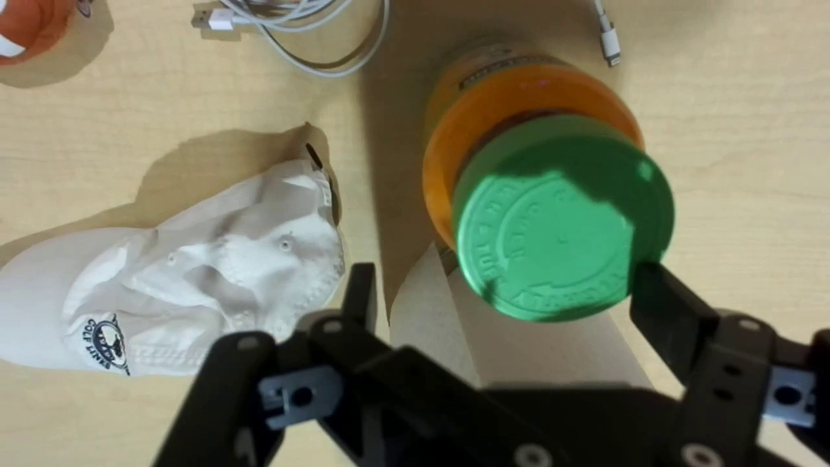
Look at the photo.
- If the robot grabbed the white cap at pixel 122,297 when it meant to grab the green lid, did it err to the right or left?
- left
- If a depth image from this camera shows near things brighter, would the green lid appear brighter than the white cap at pixel 122,297?
- yes
- If the green lid were moved to exactly where the white cap at pixel 122,297 is, would it look smaller in the photo?
- yes
- If the green lid were slid straight toward the white cap at pixel 122,297, would it move right or left across the image?
- left
